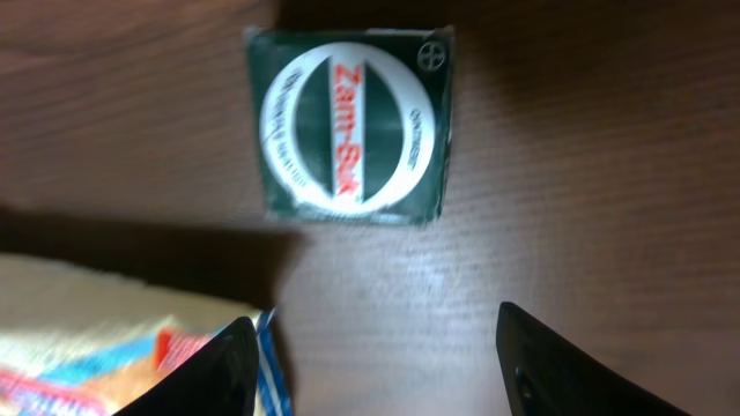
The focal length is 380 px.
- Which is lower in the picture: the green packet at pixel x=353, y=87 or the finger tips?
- In the picture, the finger tips appear lower than the green packet at pixel x=353, y=87.
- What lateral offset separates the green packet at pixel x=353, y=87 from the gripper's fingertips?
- From here, 0.4 centimetres to the left.
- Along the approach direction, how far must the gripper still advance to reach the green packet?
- 4.6 centimetres more.
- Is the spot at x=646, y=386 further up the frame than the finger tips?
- No.
